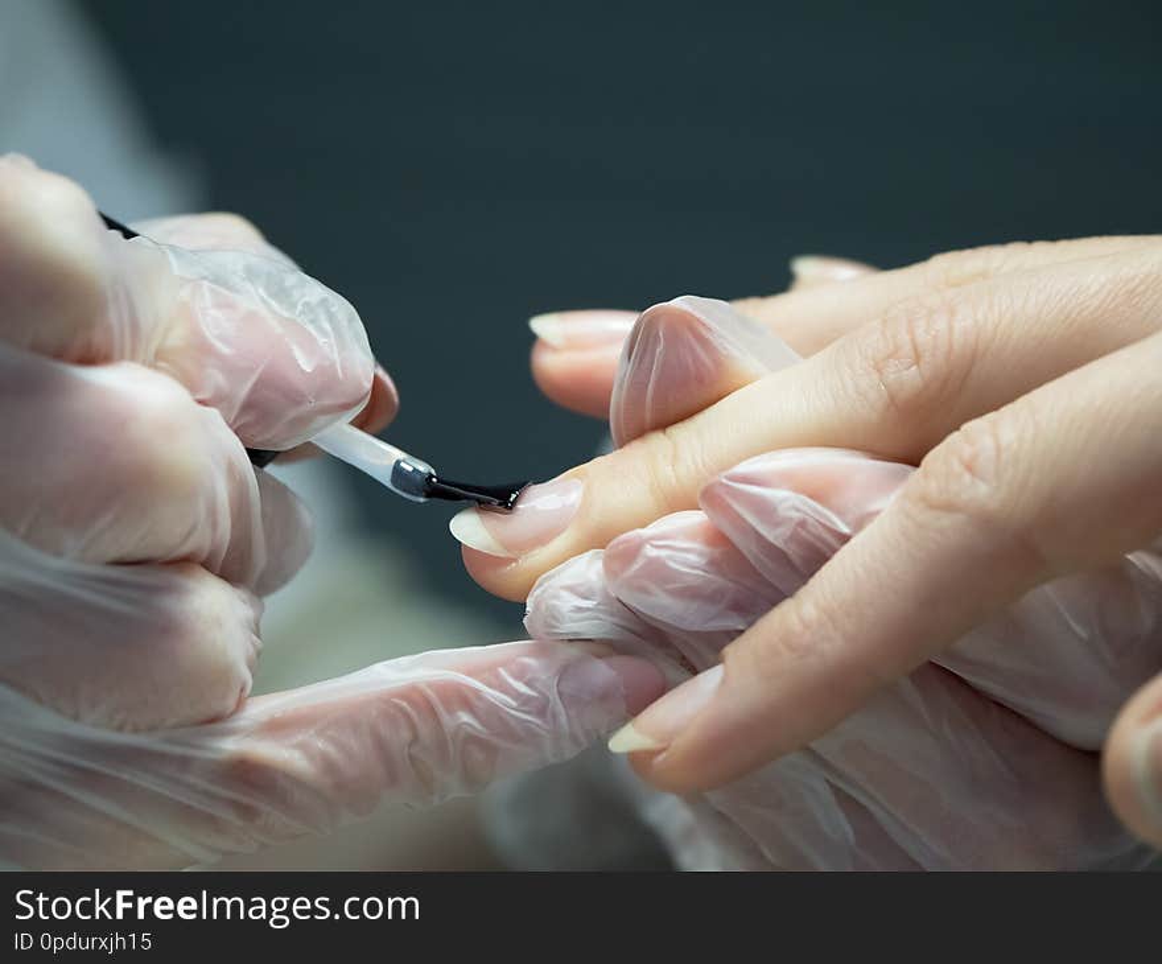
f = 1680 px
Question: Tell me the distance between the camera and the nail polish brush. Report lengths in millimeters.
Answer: 204 millimeters

